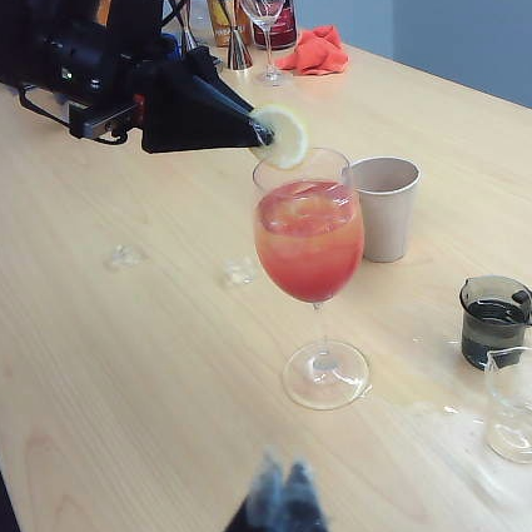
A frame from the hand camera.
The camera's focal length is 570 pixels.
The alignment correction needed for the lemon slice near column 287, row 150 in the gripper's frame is 34 mm left and 63 mm down.
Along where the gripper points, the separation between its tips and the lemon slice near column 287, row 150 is 305 mm.
